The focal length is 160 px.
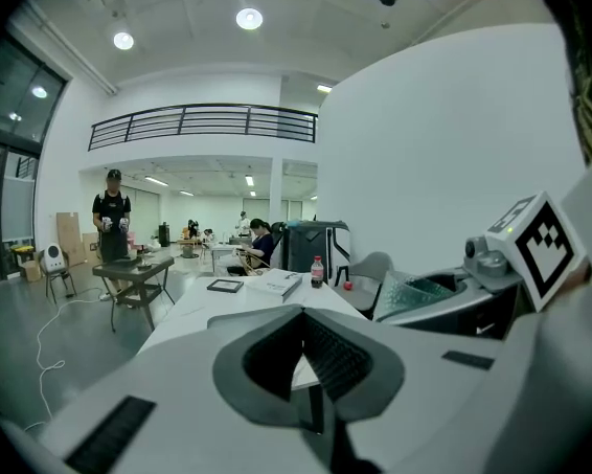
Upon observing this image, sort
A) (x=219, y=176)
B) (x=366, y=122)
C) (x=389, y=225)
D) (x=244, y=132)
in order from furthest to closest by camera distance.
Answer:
(x=219, y=176)
(x=244, y=132)
(x=366, y=122)
(x=389, y=225)

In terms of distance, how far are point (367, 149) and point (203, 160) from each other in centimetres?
338.1

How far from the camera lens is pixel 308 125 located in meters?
3.141

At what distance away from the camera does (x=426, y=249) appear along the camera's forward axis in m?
0.997

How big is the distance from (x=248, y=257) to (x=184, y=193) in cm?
533.0

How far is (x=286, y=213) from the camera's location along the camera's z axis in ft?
16.685

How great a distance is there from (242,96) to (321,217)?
10.951 ft

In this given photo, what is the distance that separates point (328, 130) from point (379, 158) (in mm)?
1596

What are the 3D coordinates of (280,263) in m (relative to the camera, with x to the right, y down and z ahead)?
(-0.246, 0.425, 2.532)

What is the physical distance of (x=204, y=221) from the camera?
5.471 meters

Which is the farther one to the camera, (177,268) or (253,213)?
(253,213)

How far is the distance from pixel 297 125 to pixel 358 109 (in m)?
1.780

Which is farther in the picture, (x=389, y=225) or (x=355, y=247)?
(x=355, y=247)

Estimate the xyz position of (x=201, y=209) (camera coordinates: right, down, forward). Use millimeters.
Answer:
(-3562, -1000, 5389)

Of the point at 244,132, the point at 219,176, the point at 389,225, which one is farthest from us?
the point at 219,176

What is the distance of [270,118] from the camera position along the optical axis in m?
2.948

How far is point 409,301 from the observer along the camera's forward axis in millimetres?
106

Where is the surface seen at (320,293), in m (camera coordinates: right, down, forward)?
(0.115, 0.267, 0.717)

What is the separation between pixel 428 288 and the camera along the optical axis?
0.495ft

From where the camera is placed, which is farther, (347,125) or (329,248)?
(347,125)

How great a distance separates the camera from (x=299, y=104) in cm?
351.8

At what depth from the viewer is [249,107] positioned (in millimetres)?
2799

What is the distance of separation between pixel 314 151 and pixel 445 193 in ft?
8.866
